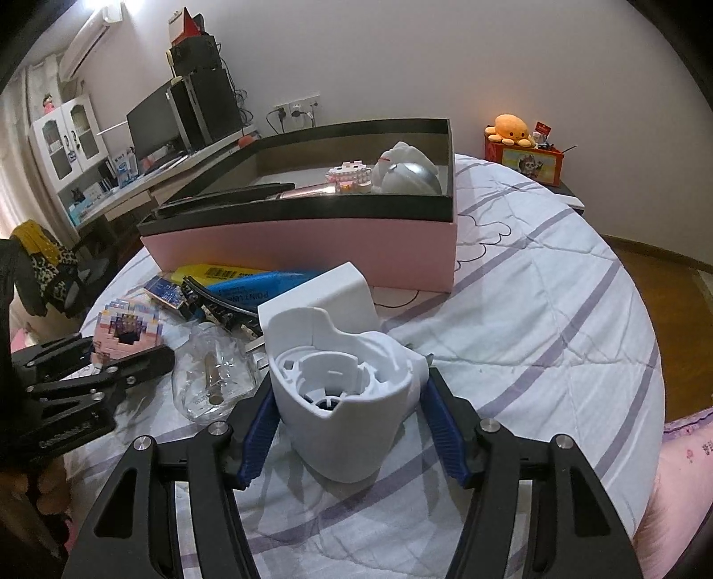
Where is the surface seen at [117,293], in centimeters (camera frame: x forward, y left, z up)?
(23.1, 26.8, 1.3)

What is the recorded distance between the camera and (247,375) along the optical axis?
0.13 m

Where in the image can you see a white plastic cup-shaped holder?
(343,400)

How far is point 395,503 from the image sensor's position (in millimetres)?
80

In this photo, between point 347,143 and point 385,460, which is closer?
point 385,460

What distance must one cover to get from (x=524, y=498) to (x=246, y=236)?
0.20 m

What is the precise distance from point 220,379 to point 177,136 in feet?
5.08

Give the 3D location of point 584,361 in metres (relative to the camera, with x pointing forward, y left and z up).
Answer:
(0.097, -0.115, -0.028)

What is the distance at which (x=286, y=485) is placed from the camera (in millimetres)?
91

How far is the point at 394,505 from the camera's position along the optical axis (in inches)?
3.14

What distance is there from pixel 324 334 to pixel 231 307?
3.10 inches

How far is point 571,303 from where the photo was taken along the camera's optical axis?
0.398 ft

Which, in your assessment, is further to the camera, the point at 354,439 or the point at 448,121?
the point at 448,121

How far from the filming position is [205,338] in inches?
5.50

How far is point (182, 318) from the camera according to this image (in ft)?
0.57

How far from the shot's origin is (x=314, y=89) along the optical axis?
3.151 feet

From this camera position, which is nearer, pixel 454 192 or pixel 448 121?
pixel 454 192

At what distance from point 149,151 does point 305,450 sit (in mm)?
1818
